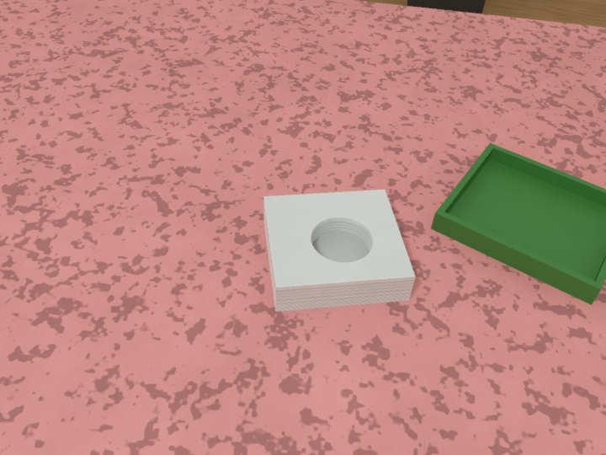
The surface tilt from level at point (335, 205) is 0°.
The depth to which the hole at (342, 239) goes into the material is 12 mm.
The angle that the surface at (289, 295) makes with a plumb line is 0°.
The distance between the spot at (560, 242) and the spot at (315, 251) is 158 mm.
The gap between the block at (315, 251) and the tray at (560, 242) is 29 mm.
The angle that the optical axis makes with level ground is 45°.
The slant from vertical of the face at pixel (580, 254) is 90°.
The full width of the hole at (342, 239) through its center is 36 mm.
